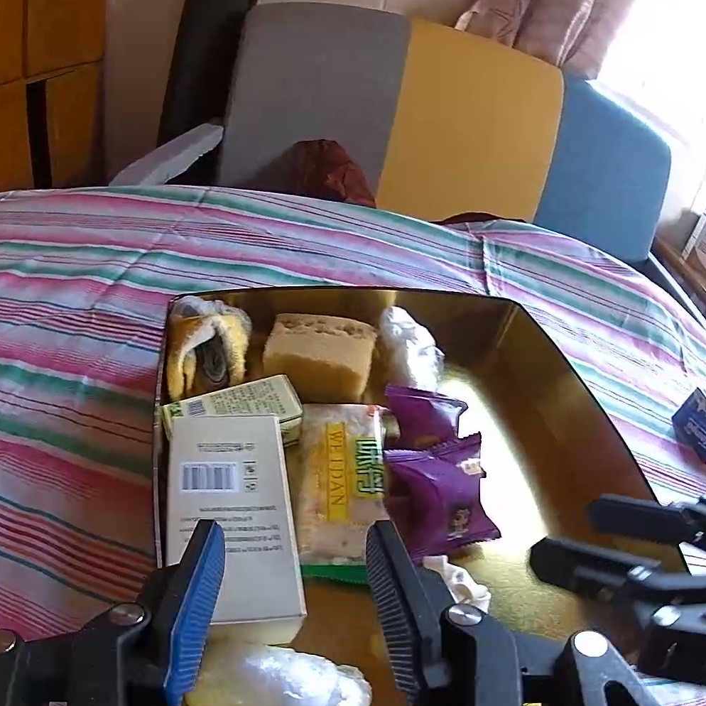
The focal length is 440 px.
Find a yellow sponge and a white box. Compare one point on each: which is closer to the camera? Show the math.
Yellow sponge: pixel (319, 352), depth: about 25.8 cm
White box: pixel (229, 508), depth: about 17.0 cm
Compare the depths: 17.0 < 25.8
Closer to the camera: white box
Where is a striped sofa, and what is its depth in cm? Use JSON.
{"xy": [446, 110], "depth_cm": 74.8}
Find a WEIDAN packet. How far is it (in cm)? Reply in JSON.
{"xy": [340, 479], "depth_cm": 21.5}
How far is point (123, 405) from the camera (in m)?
0.272
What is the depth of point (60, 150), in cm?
88.9
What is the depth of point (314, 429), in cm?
23.7
